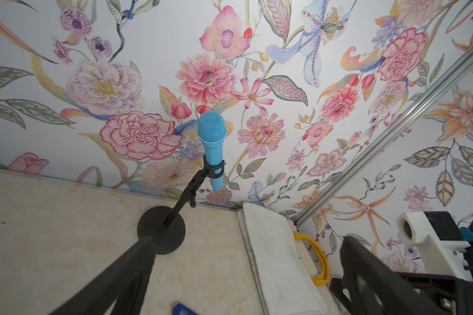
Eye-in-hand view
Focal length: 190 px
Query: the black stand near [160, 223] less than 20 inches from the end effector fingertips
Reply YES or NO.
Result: YES
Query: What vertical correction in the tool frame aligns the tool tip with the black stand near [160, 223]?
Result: 11.1 inches down
